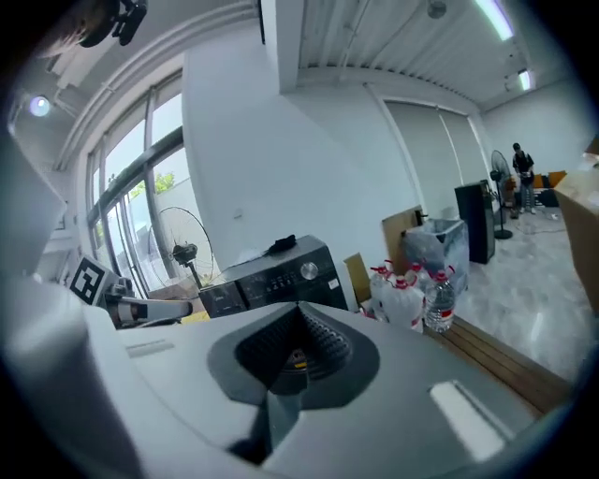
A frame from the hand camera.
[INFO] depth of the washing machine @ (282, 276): 0.53 meters.
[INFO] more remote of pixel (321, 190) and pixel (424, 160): Pixel (424, 160).
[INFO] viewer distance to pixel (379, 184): 1.34 meters.
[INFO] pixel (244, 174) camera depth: 1.24 meters.
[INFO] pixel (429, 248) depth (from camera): 1.01 meters.
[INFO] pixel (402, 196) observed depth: 1.37 meters.
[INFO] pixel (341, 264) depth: 1.24 meters.
